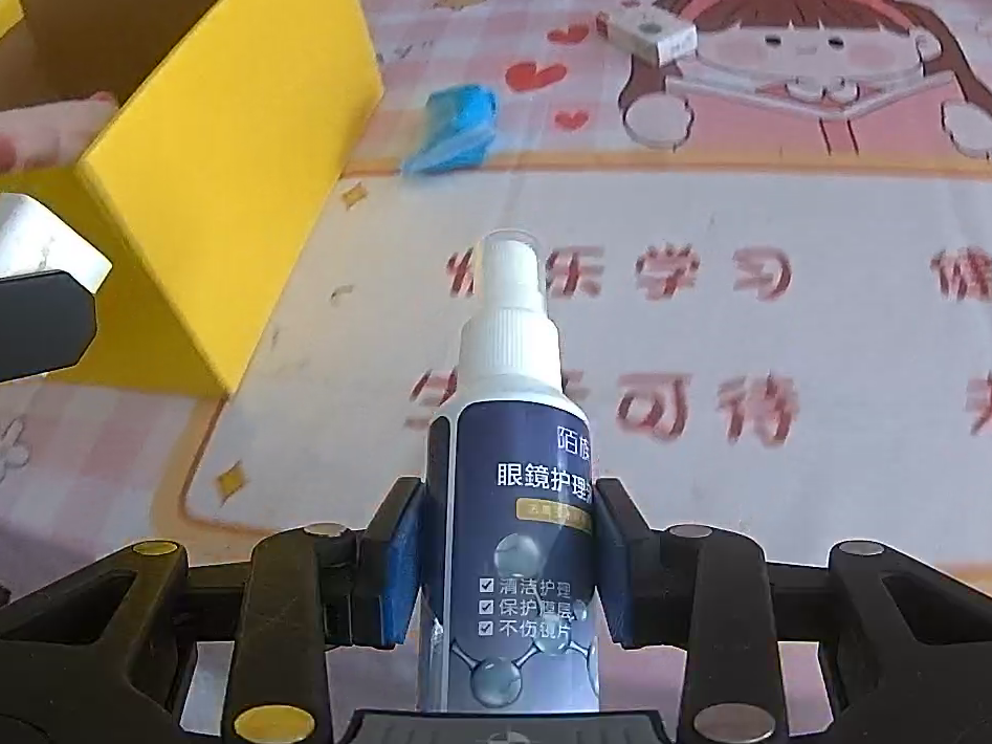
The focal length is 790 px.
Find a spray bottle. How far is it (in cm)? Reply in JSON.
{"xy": [506, 529], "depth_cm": 11.5}
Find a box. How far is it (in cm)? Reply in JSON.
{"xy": [232, 47], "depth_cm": 27.6}
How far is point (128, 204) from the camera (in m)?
0.23
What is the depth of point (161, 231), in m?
0.24
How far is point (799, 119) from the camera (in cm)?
35.2
